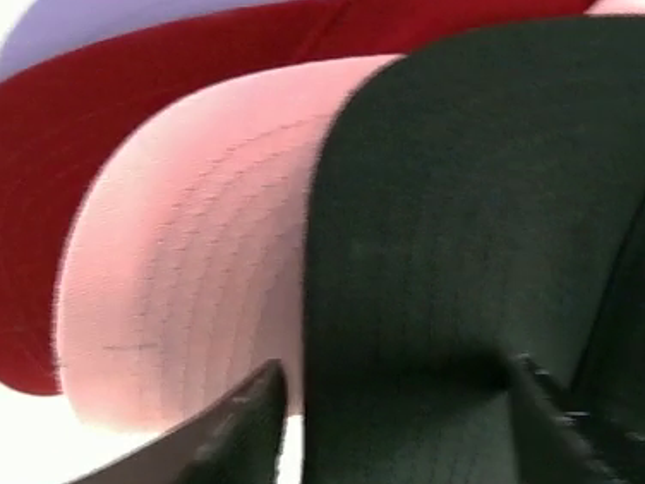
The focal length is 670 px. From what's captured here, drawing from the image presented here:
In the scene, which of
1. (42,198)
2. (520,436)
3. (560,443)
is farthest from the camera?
(42,198)

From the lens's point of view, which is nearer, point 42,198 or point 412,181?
point 412,181

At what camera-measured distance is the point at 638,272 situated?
0.490 feet

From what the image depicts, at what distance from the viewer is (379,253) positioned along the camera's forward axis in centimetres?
13.5

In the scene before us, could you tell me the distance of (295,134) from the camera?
0.14 metres

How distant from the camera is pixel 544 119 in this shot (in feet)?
0.47

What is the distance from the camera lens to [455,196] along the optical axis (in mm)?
137

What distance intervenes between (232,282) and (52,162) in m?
0.08

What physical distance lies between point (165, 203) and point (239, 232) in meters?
0.02

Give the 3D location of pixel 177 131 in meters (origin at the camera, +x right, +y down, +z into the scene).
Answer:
(-0.030, -0.023, 0.146)

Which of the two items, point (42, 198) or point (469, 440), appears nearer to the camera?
point (469, 440)

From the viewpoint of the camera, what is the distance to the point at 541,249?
5.65 inches

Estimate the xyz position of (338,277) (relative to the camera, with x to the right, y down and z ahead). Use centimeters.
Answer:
(0.3, 0.7, 13.4)

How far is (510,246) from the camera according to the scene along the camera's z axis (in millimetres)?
141

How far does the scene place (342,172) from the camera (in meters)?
0.13

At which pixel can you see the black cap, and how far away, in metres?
(501, 220), 0.140 metres

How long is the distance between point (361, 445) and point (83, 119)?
0.399 feet

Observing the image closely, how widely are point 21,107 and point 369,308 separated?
0.12 metres
